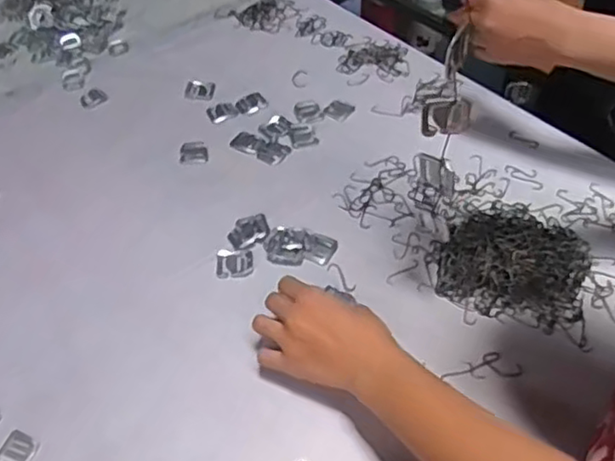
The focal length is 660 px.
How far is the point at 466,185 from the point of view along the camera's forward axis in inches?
27.89

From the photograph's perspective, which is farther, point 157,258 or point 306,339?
point 157,258

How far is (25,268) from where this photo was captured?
2.073 feet

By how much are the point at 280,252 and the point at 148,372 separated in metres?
0.170

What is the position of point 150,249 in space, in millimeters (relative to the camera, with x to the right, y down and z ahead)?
(-153, 19, 649)

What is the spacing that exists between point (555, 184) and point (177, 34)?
1.776 feet

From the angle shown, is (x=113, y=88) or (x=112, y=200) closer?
(x=112, y=200)

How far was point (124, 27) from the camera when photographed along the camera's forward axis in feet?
3.043

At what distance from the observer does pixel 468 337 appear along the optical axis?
579mm

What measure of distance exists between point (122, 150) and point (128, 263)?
0.172 meters

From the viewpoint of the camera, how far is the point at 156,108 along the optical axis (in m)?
0.808

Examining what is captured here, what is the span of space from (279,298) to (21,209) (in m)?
0.314

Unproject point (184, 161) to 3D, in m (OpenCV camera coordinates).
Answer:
(-0.137, -0.077, 0.741)

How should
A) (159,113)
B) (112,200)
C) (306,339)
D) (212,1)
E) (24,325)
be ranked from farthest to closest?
(212,1), (159,113), (112,200), (24,325), (306,339)

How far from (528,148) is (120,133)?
471 mm

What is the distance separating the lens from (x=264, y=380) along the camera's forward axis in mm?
555

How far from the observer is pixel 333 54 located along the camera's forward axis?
88.0cm

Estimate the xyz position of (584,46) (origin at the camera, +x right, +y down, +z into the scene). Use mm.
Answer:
(265, -176, 622)

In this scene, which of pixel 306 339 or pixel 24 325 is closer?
pixel 306 339

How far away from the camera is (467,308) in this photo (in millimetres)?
600

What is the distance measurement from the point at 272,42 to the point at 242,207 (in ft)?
1.038

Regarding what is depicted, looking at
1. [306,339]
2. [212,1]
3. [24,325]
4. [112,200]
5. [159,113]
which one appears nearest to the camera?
[306,339]

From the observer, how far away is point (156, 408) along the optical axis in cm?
53.8
